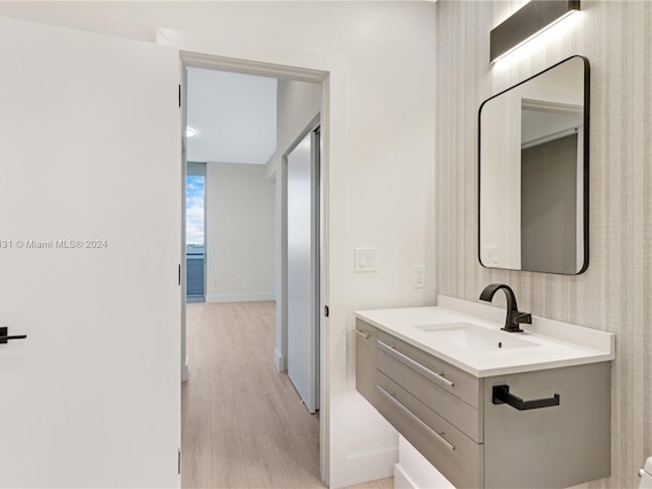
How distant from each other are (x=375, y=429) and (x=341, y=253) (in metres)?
0.97

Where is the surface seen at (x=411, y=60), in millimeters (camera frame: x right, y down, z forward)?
(472, -1017, 2176)

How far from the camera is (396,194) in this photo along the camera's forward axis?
216 cm

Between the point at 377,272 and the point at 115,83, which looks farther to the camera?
the point at 377,272

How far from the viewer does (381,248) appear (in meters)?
2.13

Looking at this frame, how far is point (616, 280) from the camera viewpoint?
50.8 inches

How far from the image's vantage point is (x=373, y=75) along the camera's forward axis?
2107 millimetres

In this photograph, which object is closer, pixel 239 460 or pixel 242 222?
pixel 239 460

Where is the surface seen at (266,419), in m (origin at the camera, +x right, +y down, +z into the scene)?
(-0.42, 1.25, 2.83)

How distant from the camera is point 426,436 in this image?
4.60 feet

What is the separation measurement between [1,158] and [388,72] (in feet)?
5.91

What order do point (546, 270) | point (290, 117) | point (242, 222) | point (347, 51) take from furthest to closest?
1. point (242, 222)
2. point (290, 117)
3. point (347, 51)
4. point (546, 270)

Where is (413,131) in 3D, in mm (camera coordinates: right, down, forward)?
(488, -628, 2190)

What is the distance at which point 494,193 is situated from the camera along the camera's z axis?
1.81m

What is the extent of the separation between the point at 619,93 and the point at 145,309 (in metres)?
1.96

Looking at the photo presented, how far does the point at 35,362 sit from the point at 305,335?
1811 mm

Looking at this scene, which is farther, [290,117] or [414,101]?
[290,117]

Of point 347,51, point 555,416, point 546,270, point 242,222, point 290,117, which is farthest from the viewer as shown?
point 242,222

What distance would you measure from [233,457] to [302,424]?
57 centimetres

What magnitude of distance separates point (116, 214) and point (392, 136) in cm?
141

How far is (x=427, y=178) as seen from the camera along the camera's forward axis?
2215 mm

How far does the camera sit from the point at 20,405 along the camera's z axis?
1.55 meters

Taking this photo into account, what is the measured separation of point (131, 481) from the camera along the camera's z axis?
1692 millimetres
